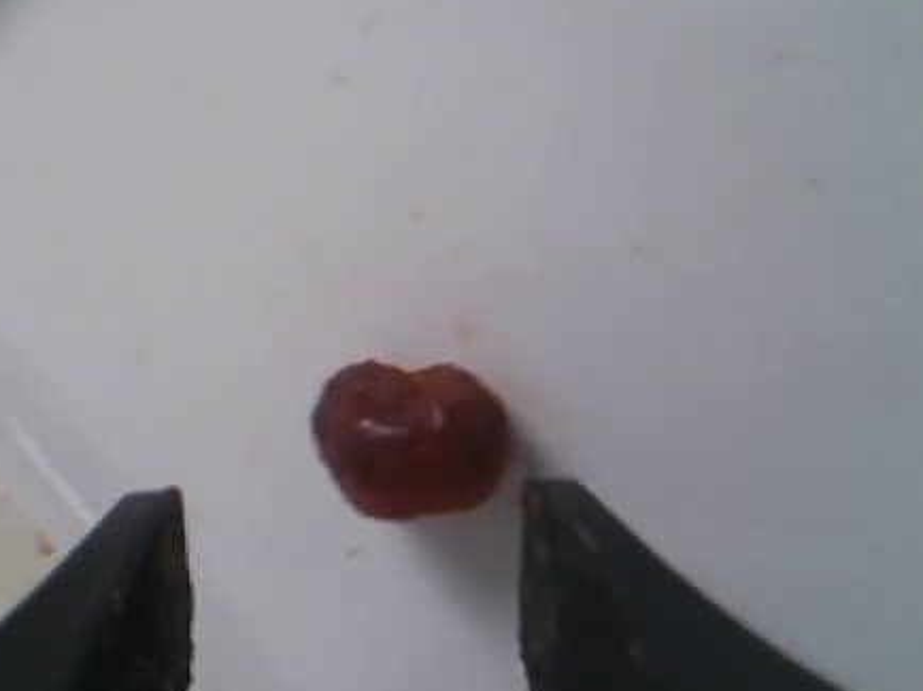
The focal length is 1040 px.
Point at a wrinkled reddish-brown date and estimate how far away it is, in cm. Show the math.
Location: (413, 443)
Opposite edges: (315, 441), (509, 441)
Span in the image = 509 − 315 = 194 px
Real span ≈ 2.4 cm
Distance from the camera = focal length × real span / span in the image = 1040 × 2.4 / 194 = 12.9 cm
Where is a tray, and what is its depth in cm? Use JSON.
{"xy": [173, 120], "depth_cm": 14.9}
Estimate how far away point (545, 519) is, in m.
0.108
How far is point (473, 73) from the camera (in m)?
0.132
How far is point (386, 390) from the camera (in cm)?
12.9
